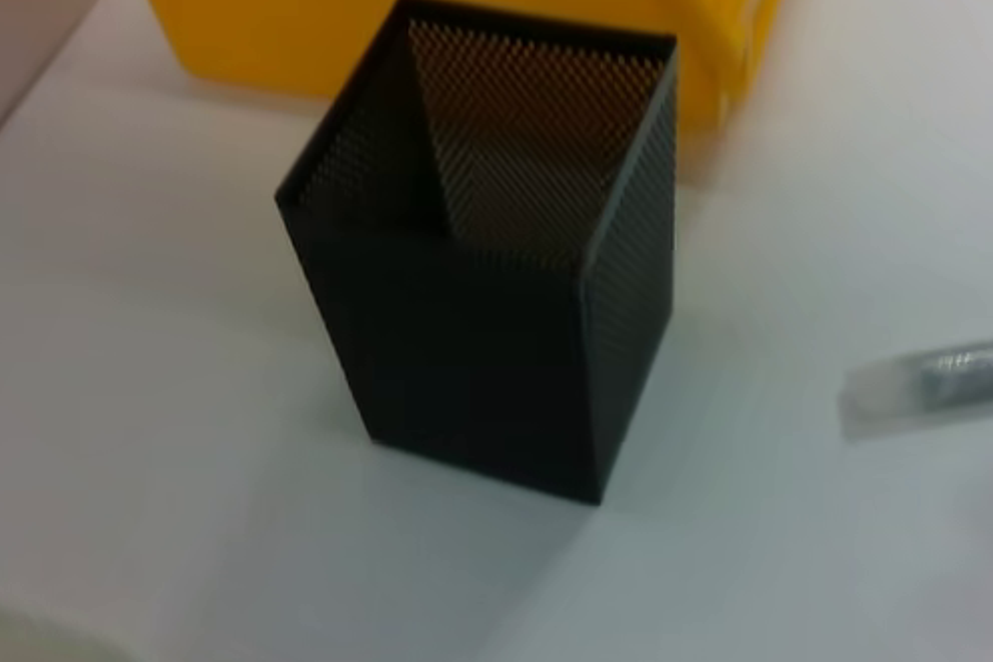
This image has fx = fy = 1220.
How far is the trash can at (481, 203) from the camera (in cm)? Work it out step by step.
Real span ≈ 12.5 cm
Edges: (442, 459), (511, 14)
Span in the image = √((511 - 442)² + (459 - 14)²) = 450 px
Depth = focal length × real span / span in the image = 1220 × 12.5 / 450 = 33.9 cm
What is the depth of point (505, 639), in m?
0.32
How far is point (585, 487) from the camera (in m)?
0.33
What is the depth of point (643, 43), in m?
0.28
